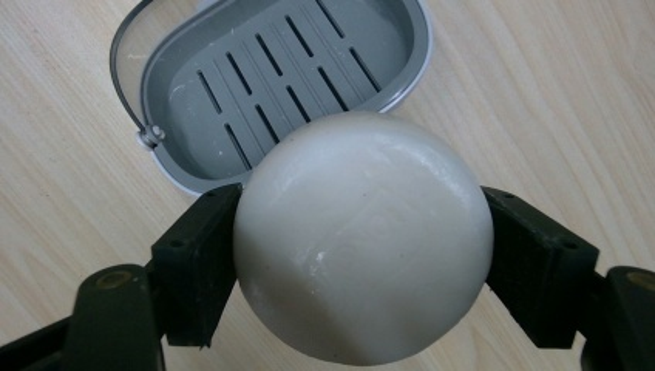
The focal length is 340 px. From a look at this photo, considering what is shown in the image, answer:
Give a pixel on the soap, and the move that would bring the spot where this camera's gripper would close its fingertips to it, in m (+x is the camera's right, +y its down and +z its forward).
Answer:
[363, 248], offset (0.000, 0.006, -0.035)

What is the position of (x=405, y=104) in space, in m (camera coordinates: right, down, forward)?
(0.045, -0.046, 0.189)

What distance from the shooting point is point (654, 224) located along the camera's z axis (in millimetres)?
208

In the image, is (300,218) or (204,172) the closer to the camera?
(300,218)

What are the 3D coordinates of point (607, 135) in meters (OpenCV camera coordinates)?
(0.167, -0.030, 0.197)

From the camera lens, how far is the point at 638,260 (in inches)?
8.36

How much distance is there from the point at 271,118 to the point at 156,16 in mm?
84

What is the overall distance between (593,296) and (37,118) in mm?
249

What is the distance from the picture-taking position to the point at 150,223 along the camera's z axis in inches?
7.62

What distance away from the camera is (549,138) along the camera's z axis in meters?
0.196

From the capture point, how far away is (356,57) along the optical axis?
170mm

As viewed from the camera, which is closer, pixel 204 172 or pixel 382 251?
pixel 382 251

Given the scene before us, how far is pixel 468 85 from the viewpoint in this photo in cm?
18.9

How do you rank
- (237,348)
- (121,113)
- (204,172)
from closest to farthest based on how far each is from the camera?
1. (204,172)
2. (121,113)
3. (237,348)

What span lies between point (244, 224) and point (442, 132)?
146 millimetres

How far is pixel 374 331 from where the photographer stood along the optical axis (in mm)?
81

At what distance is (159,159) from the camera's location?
0.153 meters

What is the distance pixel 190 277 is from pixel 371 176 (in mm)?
43
